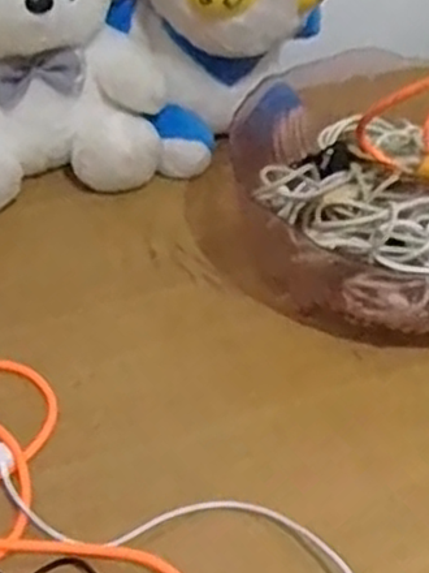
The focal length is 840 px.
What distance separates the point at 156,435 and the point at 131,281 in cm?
13.2

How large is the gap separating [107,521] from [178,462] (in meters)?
0.06

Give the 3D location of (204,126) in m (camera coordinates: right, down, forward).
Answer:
(-0.009, -0.123, 0.667)

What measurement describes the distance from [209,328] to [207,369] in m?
0.04

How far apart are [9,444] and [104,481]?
0.194 feet

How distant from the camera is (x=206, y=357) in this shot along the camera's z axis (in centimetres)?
54.0

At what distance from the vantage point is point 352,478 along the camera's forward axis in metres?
0.48

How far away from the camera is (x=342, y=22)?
93.0cm

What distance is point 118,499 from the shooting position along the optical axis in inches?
17.82

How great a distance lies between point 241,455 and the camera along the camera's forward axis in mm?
482

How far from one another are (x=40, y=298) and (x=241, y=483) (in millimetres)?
191

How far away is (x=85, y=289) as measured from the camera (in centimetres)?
56.8

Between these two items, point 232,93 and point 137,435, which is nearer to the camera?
point 137,435

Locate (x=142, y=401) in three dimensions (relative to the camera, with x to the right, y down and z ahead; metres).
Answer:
(-0.044, 0.070, 0.506)

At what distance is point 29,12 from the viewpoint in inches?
21.16

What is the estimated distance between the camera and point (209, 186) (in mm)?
671

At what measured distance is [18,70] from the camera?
1.903 feet

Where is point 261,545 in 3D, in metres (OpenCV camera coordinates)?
(0.025, 0.137, 0.442)

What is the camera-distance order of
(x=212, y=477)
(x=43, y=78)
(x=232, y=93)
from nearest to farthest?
(x=212, y=477) → (x=43, y=78) → (x=232, y=93)

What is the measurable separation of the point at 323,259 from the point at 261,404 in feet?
0.36

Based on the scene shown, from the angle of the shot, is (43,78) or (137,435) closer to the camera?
(137,435)

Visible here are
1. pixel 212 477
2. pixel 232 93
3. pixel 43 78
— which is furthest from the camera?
pixel 232 93
